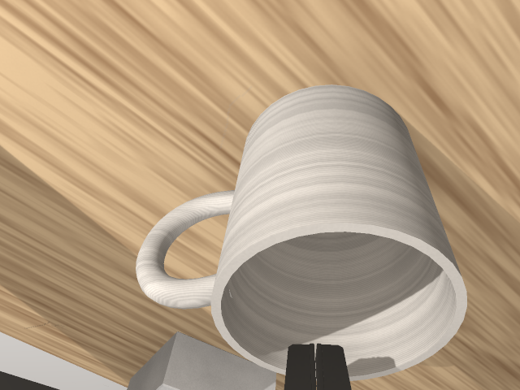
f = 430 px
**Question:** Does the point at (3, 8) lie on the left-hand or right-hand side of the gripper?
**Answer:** left

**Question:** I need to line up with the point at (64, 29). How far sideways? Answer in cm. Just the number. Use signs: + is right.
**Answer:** -9.2

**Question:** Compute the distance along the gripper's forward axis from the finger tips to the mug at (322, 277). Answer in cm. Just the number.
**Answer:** 5.0

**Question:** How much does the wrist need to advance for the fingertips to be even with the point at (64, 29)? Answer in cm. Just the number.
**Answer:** 8.7

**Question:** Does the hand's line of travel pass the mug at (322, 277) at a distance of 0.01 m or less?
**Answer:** no

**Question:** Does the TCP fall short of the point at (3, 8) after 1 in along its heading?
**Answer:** yes

